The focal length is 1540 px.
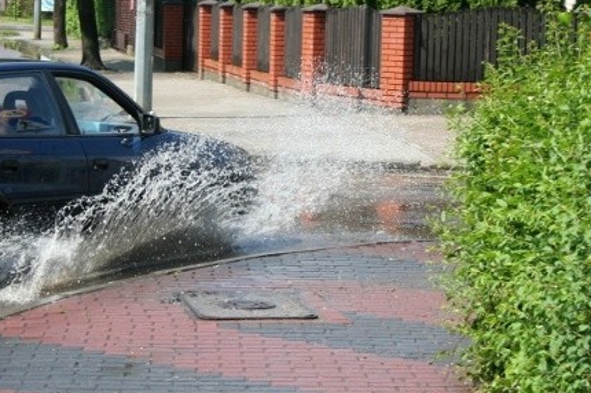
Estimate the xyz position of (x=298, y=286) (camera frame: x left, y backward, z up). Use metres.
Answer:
(-0.02, -10.19, -0.59)

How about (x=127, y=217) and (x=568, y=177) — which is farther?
(x=127, y=217)

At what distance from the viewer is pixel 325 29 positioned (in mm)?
26822

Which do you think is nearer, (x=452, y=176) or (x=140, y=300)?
(x=452, y=176)

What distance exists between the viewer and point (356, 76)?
25.2 meters

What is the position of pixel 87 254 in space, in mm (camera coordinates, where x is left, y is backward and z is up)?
(1521, -11225, -427)

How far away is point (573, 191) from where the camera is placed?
539cm

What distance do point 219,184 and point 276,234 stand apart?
0.95 meters

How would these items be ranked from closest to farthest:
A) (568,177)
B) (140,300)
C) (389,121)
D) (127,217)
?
(568,177) → (140,300) → (127,217) → (389,121)

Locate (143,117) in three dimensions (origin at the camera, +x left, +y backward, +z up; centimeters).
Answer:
(117, -1180, 61)

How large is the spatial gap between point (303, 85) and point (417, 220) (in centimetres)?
1310

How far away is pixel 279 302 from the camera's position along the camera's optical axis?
9531 millimetres

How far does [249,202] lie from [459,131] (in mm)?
4807

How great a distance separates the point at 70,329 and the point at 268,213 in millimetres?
5173

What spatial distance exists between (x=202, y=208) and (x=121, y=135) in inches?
36.1

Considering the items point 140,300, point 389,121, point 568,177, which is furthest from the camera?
point 389,121

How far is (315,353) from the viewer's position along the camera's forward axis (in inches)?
323

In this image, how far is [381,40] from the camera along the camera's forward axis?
24.6 metres

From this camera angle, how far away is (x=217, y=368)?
7.81m

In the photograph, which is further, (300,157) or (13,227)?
(300,157)

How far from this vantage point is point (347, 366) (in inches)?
312

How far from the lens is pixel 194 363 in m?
7.93

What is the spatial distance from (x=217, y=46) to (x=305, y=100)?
7.42m
